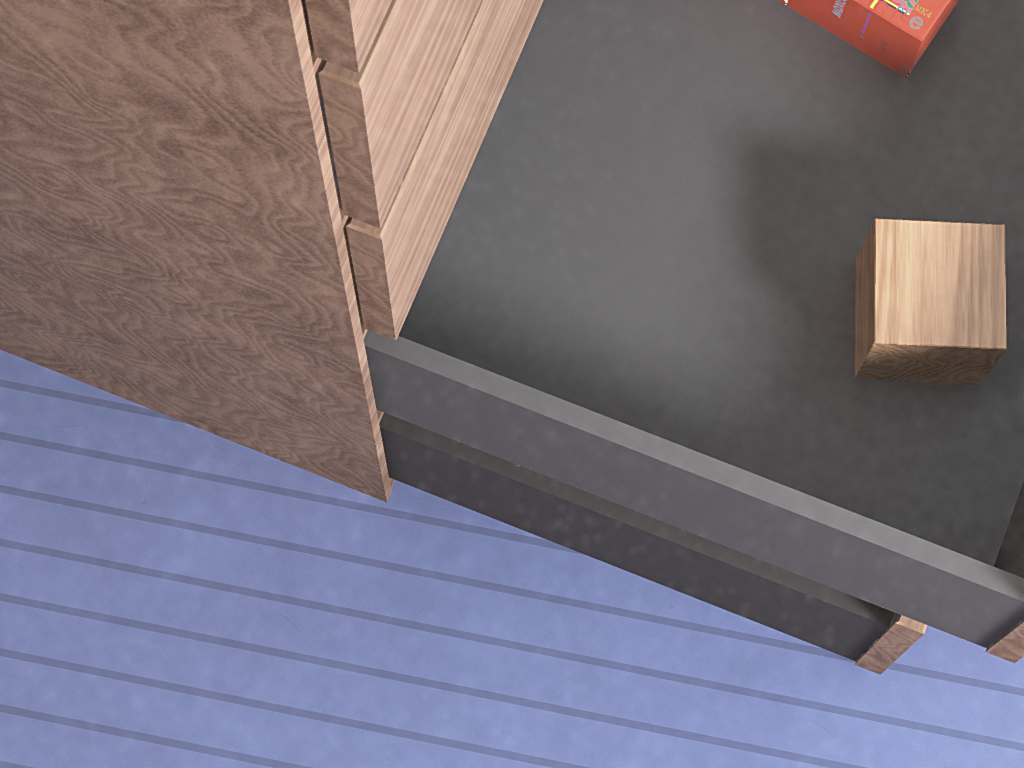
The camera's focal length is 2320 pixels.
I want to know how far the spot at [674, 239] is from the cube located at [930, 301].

Approximately 0.115 m

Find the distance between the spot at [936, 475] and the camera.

Approximately 0.924 m

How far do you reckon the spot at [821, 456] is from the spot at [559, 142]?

Approximately 0.170 m

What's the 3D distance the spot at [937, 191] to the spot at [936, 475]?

Approximately 0.121 m

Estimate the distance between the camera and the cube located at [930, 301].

Approximately 0.890 m

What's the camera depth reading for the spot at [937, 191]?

Approximately 0.957 m

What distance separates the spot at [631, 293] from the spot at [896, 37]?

Approximately 0.150 m

